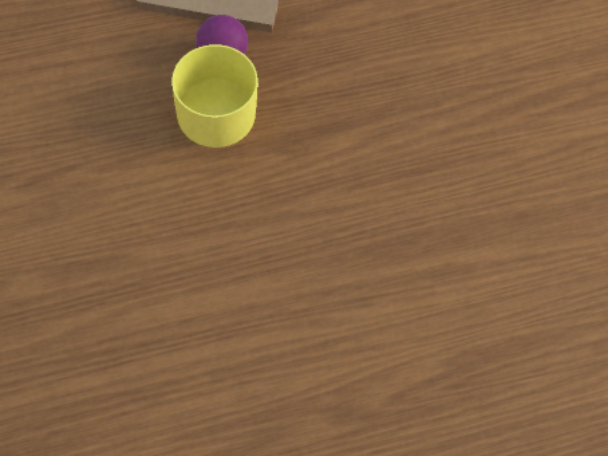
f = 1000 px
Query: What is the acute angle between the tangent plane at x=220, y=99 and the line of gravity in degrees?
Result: 90
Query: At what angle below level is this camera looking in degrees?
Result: 65
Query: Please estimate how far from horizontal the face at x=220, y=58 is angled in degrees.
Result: 89
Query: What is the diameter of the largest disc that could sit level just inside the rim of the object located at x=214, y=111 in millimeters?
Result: 59
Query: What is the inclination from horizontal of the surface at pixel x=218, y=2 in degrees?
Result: 0
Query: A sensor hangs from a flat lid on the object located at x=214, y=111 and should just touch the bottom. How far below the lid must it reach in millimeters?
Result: 41
